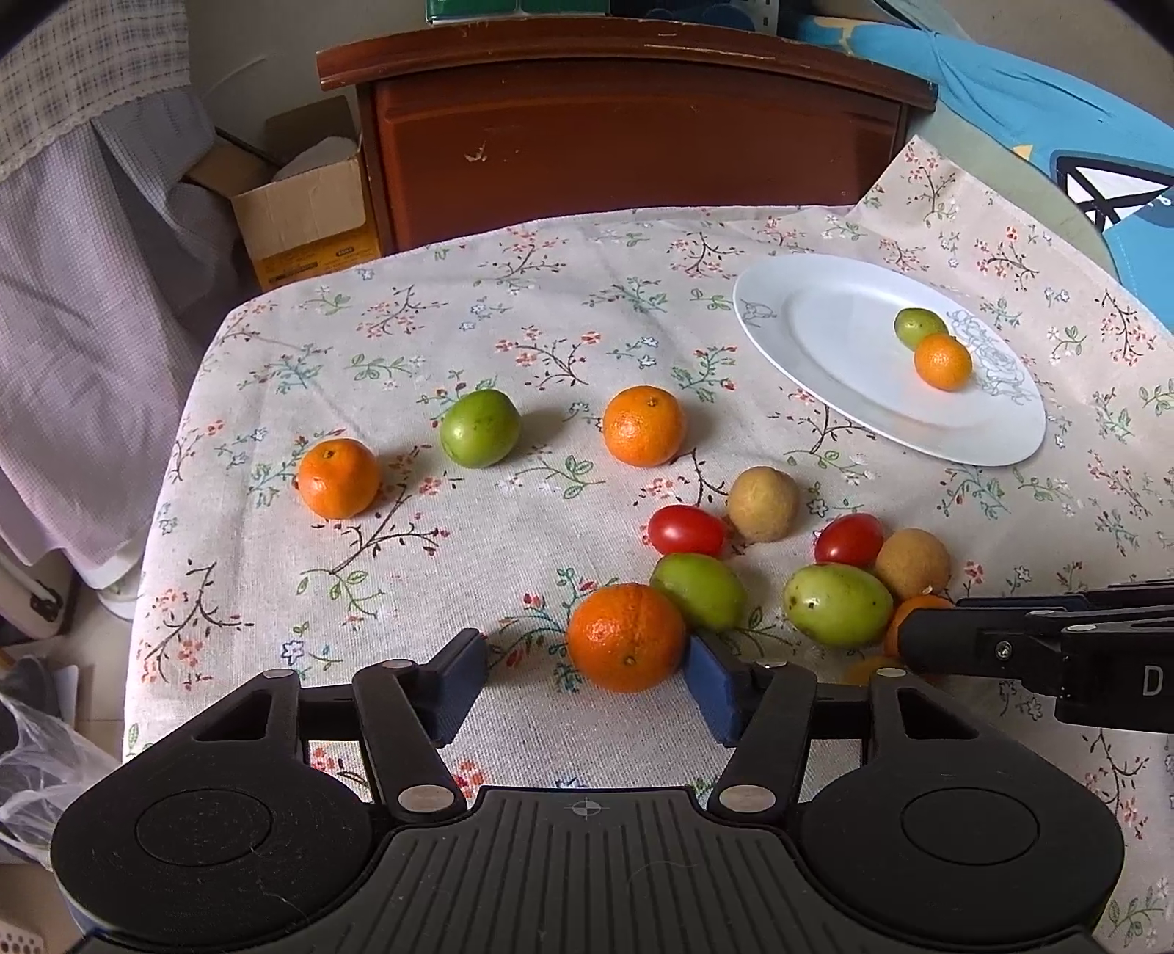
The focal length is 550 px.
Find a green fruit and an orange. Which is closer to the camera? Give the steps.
Green fruit: at (481, 428), depth ≈ 20.3 cm
Orange: at (628, 637), depth ≈ 14.4 cm
Depths: 14.4 < 20.3
Closer to the camera: orange
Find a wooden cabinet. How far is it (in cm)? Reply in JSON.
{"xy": [624, 139], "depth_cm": 32.7}
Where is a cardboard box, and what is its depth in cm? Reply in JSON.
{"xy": [308, 213], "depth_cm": 39.4}
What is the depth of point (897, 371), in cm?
26.4
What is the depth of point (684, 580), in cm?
16.2
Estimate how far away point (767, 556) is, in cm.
19.0
